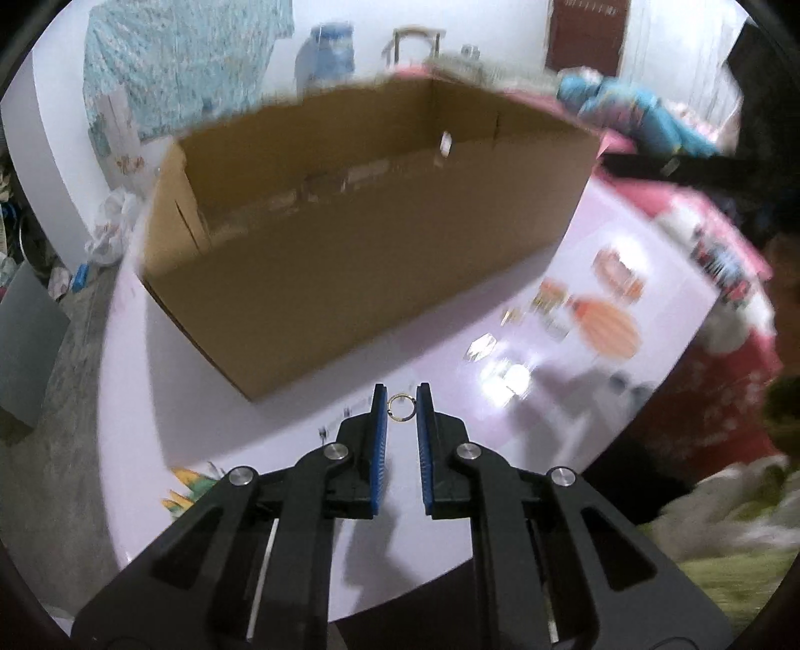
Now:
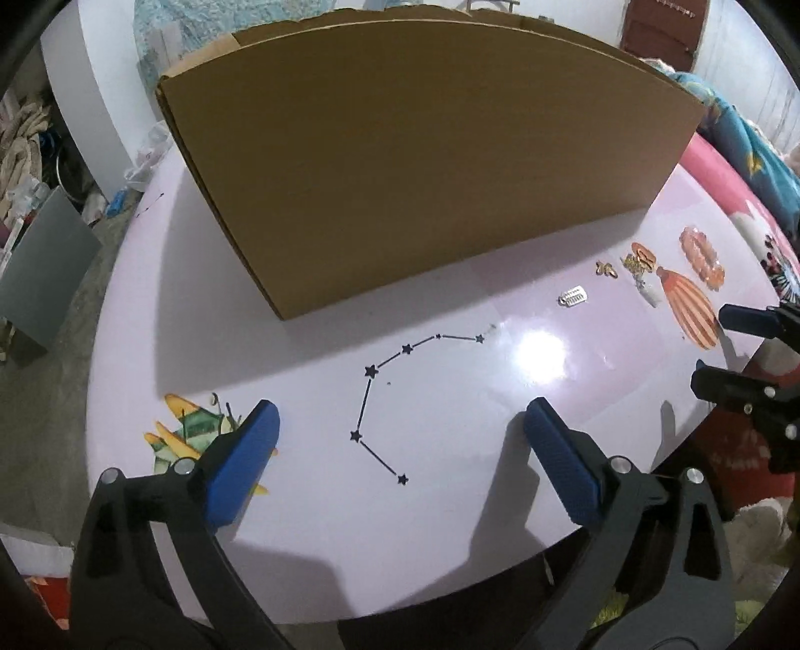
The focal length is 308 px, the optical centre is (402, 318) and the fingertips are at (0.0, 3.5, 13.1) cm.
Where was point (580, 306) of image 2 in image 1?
[489, 354]
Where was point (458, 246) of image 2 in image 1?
[379, 326]
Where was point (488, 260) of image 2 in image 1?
[407, 328]
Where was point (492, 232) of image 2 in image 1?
[406, 309]
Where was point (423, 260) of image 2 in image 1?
[353, 342]
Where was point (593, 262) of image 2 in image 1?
[502, 310]
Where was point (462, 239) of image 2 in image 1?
[381, 320]
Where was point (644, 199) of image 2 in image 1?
[553, 236]
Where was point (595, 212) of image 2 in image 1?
[504, 262]
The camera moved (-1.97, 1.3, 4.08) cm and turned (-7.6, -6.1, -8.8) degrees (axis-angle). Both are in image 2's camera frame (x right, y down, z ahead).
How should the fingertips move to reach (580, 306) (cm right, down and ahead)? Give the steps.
Match in image 1: (489, 354)
Lens distortion: too large to triangulate
Estimated depth ~ 13.9 cm
Right of the camera ~ 9.1 cm
Down from the camera ~ -0.6 cm
Offset = (right, down, depth) - fingertips = (9.1, -0.6, 13.9) - (0.0, 3.5, 13.1) = (9.1, -4.1, 0.8) cm
Between the fingers? no
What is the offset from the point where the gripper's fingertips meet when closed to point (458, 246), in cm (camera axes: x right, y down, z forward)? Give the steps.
Match in image 1: (379, 326)
Lens distortion: small
With the camera's turn undone = (379, 326) rotated by (7.6, 6.1, 8.8) degrees = (414, 284)
Shift in x = 414 - 458 = -44 px
Pixels from centre = 414 - 402 = 12 px
Depth = (focal length * move right - pixels from centre * move ahead) / shift = (308 * (-1.97) - 12 * 4.08) / (-44) = (-606.76 - 48.96) / (-44) = -655.72 / (-44) = 14.9 cm
Right of the camera = (x - centre x) * depth / focal length = (458 - 402) * 14.9 / 308 = 2.7 cm
Down from the camera = (y - centre y) * depth / focal length = (246 - 318) * 14.9 / 308 = -3.5 cm
Offset = (right, down, depth) - fingertips = (2.7, -3.5, 14.9) - (0.0, 3.5, 13.1) = (2.7, -7.0, 1.8) cm
Between the fingers? no
